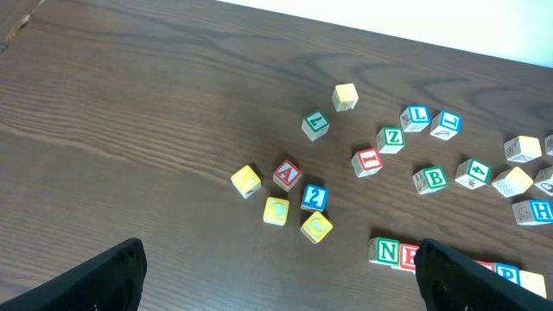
The yellow cube at pixel <317, 225> is approximately 32mm in width.
The segment joining the block at pixel <446, 121> and the yellow cube at pixel <317, 225> has a length of 260mm.
